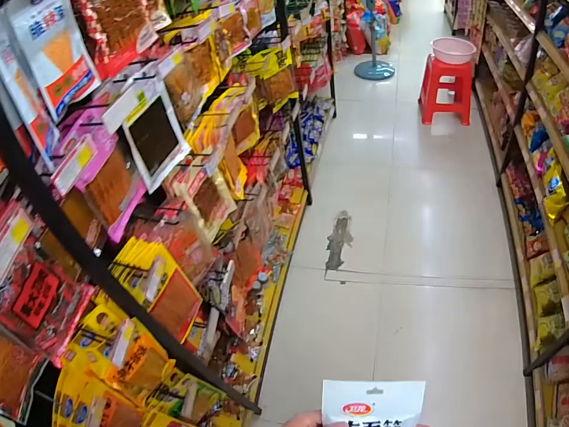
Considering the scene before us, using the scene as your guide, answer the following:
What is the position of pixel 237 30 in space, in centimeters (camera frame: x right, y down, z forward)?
(-20.0, -66.6, 124.3)

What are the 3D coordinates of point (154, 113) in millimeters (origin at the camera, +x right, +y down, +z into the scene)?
(-321, -232, 826)

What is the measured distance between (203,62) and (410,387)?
1001 mm

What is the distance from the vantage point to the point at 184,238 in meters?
0.93

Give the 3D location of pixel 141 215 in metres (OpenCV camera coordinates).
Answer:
(-0.390, 0.007, 0.945)

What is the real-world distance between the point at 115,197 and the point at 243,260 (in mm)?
641

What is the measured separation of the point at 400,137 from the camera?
2.53 metres

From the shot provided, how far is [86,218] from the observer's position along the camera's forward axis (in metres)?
0.68

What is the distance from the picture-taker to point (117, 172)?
29.41 inches

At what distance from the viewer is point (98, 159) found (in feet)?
2.23

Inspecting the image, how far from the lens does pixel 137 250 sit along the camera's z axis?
0.79m

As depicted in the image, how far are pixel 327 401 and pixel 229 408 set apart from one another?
0.97 meters

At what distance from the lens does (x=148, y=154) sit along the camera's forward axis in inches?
32.29

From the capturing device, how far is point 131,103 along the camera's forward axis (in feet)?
1.92

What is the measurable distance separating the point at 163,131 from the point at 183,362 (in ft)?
1.97

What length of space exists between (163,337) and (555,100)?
64.80 inches

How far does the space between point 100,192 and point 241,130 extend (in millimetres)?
675

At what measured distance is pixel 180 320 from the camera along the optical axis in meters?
0.89
